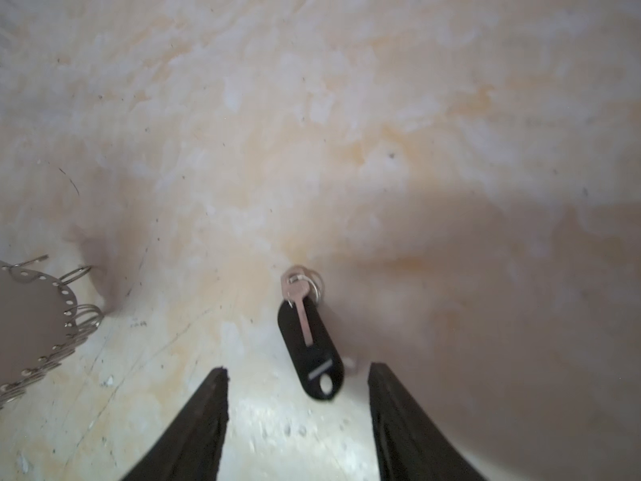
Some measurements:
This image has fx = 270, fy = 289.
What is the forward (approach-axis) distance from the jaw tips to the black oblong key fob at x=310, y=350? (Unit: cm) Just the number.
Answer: 2.6
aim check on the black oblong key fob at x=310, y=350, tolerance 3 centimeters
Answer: yep
